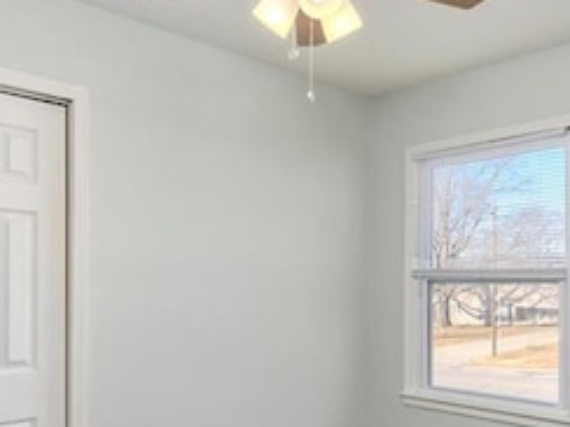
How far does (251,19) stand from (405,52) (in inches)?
31.2

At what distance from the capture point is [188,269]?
3.03 m

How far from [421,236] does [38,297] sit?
2.06m

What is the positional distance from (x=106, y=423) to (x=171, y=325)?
0.51 meters

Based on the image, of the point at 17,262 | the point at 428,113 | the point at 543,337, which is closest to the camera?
the point at 17,262

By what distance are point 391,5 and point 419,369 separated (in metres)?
1.98

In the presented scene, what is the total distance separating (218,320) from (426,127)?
5.22 ft

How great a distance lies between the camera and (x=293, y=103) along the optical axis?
3.57 metres

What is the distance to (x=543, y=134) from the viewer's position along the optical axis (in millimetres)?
3118

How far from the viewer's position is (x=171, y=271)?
2965 mm

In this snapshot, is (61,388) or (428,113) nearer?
(61,388)

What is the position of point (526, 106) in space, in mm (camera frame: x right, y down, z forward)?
(1205, -519, 3178)

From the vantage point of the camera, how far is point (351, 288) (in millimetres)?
3796

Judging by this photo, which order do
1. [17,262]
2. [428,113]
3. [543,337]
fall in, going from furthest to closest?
[428,113] > [543,337] > [17,262]

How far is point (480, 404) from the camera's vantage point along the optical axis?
3216mm

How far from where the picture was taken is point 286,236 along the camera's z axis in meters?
3.47

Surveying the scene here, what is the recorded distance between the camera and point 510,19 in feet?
9.22

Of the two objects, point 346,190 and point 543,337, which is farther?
point 346,190

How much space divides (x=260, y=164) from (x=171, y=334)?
99 cm

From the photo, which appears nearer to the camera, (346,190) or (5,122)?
(5,122)

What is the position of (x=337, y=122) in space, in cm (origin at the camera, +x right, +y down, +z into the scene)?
(32, -51, 380)

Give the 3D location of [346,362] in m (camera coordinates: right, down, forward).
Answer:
(0.38, 0.89, 3.71)

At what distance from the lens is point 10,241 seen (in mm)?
2564
